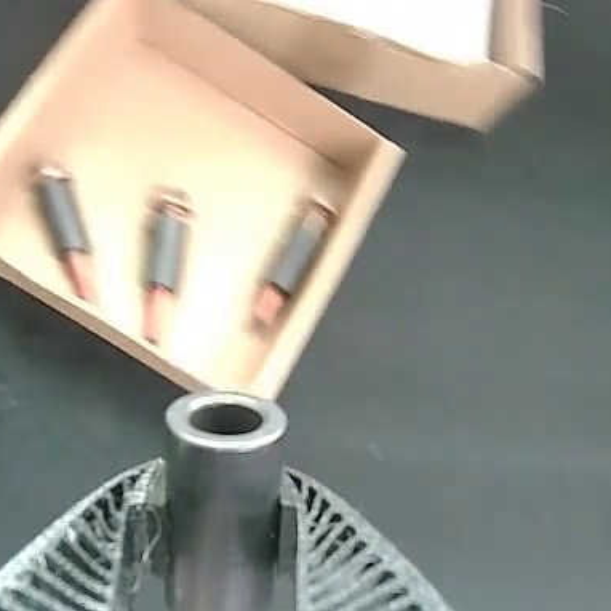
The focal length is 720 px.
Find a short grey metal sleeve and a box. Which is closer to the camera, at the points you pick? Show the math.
Short grey metal sleeve: pixel (55, 192), depth ≈ 33.8 cm
Box: pixel (147, 96), depth ≈ 37.4 cm
Comparison: 33.8 < 37.4
Closer: short grey metal sleeve
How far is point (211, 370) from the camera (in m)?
0.351
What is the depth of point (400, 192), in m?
0.406
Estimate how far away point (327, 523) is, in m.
0.116
